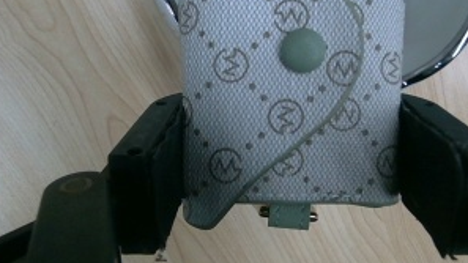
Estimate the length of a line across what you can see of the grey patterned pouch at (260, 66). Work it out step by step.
Real span ≈ 5.3 cm
Endpoints: (185, 66), (399, 66)
Span in pixels = 399 − 185 = 214 px
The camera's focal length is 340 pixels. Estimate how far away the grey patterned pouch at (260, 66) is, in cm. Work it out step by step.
Depth = focal length × real span / span in pixels = 340 × 5.3 / 214 = 8.4 cm
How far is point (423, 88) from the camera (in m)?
0.252
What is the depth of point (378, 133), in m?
0.085
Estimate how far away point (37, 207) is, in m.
0.185
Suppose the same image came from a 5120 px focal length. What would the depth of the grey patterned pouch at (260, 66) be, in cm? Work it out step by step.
Depth = focal length × real span / span in pixels = 5120 × 5.3 / 214 = 126.8 cm
